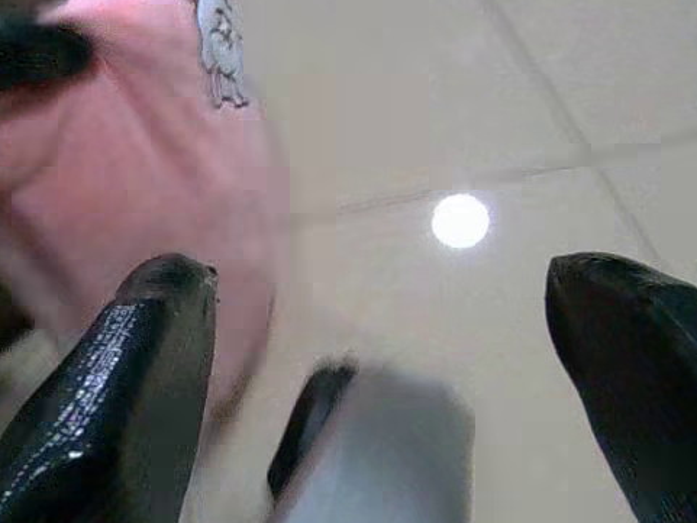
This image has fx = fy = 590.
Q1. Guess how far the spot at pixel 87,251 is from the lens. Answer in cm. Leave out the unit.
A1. 34.2

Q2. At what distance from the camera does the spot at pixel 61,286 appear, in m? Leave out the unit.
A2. 0.341

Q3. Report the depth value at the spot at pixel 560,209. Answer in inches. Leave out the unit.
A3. 26.4

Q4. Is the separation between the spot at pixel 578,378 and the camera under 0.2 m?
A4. Yes.

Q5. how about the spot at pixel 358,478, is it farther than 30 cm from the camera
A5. No.

